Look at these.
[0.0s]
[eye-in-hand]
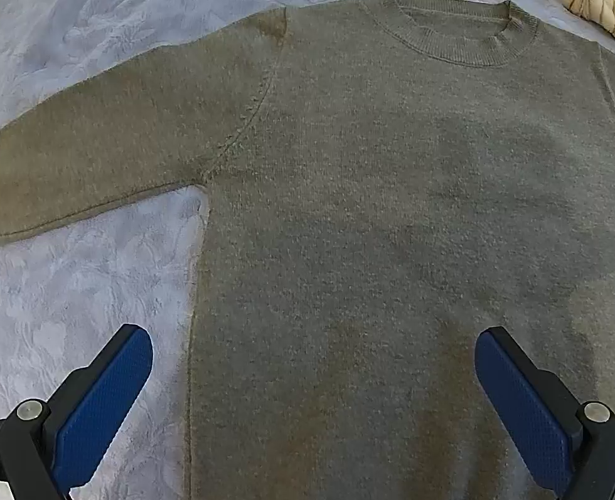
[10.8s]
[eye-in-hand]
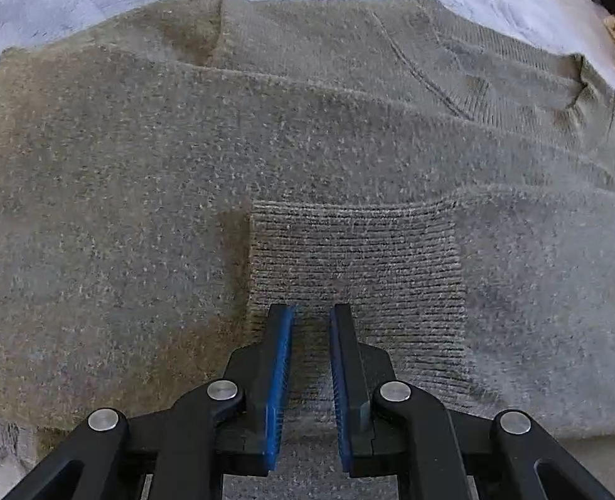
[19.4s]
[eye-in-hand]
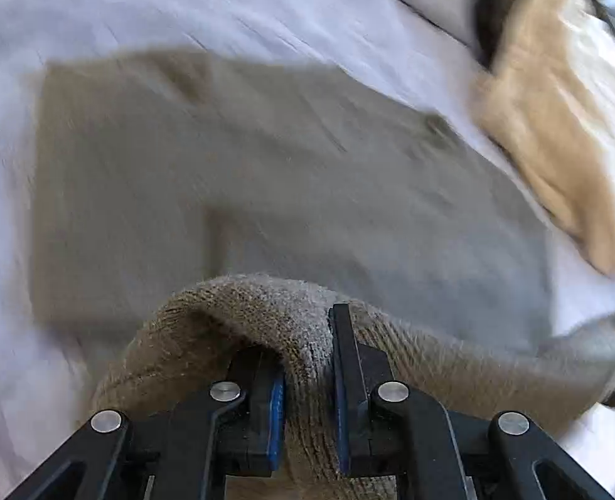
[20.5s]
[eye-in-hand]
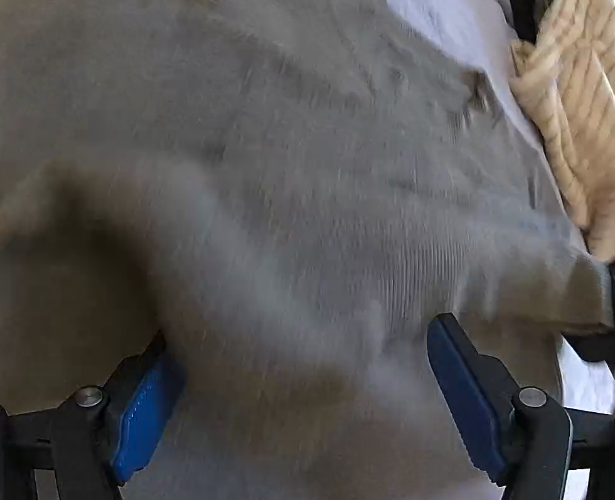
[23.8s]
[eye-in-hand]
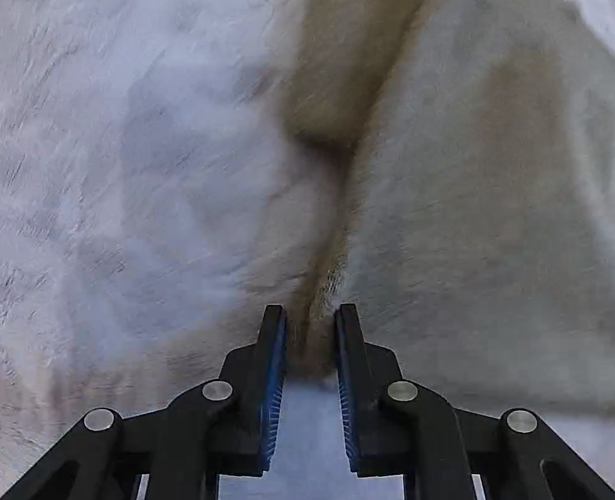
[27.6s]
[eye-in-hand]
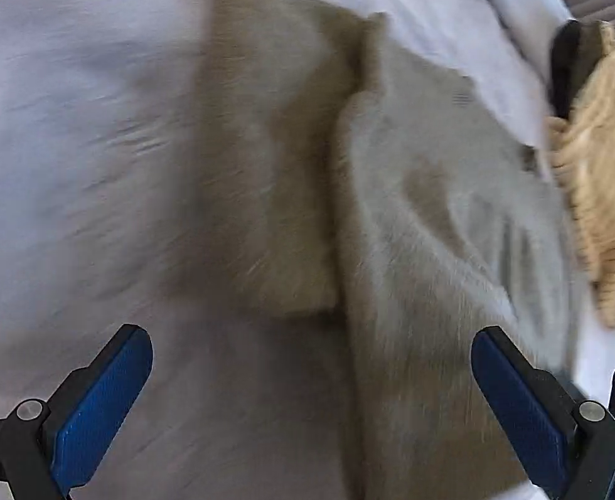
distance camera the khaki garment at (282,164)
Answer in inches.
5.8 inches.
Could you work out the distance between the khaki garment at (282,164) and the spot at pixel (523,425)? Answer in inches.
4.8 inches.
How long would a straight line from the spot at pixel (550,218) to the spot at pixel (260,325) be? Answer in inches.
13.6 inches.
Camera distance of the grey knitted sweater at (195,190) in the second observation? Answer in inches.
4.9 inches.
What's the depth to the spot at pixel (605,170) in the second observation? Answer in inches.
6.8 inches.
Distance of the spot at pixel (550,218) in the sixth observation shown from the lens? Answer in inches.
13.8 inches.
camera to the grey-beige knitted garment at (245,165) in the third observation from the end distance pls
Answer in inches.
5.9 inches.
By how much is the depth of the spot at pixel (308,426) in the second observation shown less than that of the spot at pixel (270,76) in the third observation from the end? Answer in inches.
1.9 inches.
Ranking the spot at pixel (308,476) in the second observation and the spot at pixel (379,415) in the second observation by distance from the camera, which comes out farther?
The spot at pixel (308,476) in the second observation.
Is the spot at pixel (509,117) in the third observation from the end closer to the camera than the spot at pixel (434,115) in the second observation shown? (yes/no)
No.
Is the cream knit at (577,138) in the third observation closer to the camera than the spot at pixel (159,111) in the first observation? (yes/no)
No.
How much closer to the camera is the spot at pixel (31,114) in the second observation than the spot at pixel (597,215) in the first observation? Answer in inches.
5.2 inches.
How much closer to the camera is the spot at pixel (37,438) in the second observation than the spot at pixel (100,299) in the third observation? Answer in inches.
3.4 inches.
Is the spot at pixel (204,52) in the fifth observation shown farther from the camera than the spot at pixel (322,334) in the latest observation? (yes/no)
No.
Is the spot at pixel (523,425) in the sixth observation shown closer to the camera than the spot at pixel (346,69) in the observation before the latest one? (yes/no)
Yes.
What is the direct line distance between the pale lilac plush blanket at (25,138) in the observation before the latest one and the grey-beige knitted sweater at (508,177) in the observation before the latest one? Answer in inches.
7.6 inches.
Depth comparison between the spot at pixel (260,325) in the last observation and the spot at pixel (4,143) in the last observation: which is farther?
The spot at pixel (260,325) in the last observation.
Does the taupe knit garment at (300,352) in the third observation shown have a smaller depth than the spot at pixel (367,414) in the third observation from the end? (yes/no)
Yes.
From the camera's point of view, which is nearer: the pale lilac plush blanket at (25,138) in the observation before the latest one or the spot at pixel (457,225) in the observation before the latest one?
The pale lilac plush blanket at (25,138) in the observation before the latest one.
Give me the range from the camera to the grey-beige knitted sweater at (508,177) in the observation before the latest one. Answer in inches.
6.2 inches.
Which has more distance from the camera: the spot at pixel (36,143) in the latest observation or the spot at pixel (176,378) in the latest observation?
The spot at pixel (176,378) in the latest observation.
